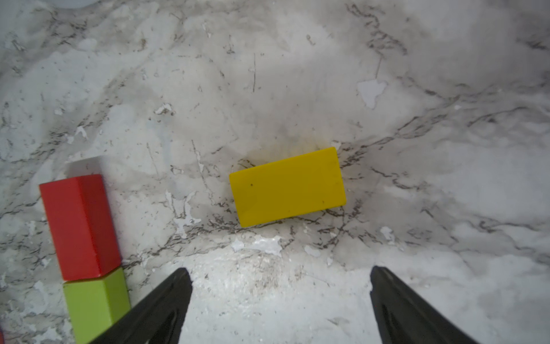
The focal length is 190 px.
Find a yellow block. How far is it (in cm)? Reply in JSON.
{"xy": [287, 186], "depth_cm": 10.6}
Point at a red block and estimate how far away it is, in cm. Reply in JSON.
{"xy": [80, 223], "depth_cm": 11.9}
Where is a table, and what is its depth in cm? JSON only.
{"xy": [447, 178], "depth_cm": 11.3}
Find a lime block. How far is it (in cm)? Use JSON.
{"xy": [95, 303], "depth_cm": 12.4}
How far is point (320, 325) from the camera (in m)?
0.127
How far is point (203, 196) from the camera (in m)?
0.126
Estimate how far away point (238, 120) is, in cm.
11.9
